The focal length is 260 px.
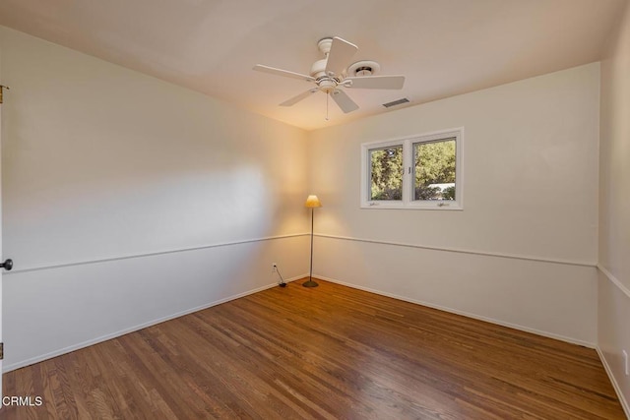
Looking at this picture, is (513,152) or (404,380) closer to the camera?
(404,380)

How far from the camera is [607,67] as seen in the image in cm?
216

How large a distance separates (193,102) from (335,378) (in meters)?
3.22

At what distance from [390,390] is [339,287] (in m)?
2.27

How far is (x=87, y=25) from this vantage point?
200 cm

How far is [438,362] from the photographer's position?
7.35ft

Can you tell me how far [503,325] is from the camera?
2887 mm

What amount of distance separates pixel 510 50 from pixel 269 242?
11.6 feet

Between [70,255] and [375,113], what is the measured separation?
12.6 feet

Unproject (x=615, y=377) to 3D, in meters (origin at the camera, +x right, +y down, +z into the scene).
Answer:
(2.18, 1.21, 1.92)

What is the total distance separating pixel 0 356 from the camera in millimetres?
1646

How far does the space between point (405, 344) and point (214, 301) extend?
2.35 metres

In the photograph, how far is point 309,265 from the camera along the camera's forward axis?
4.78 metres

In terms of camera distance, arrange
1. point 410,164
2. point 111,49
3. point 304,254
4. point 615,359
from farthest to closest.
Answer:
1. point 304,254
2. point 410,164
3. point 111,49
4. point 615,359

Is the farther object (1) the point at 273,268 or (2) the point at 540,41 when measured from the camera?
(1) the point at 273,268

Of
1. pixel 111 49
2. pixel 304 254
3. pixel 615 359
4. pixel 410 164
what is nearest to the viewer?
pixel 615 359

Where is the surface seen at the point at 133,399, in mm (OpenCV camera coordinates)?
(-1242, 1299, 1808)

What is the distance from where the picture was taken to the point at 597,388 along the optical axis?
193cm

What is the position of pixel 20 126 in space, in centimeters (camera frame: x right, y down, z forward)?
(-233, -66, 209)

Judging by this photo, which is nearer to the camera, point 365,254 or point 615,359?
point 615,359

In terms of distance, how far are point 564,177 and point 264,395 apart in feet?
10.8

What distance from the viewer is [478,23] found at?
1904 millimetres

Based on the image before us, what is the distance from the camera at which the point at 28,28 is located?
6.70 ft
